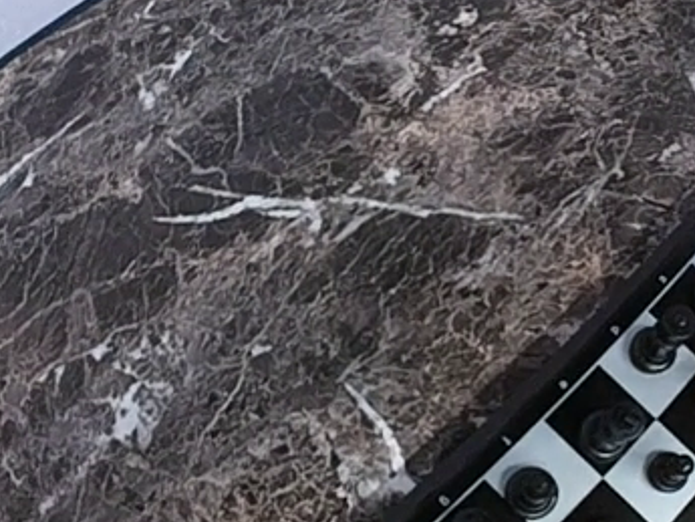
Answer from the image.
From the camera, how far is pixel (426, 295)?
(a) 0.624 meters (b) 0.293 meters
b
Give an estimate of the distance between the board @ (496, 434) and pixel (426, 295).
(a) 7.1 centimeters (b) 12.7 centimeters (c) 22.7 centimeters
a
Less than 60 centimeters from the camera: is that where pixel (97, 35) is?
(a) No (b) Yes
b
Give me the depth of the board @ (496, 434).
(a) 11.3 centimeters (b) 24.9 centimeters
b
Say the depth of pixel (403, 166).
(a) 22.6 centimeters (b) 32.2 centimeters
b
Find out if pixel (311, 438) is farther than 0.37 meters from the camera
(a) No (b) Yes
a
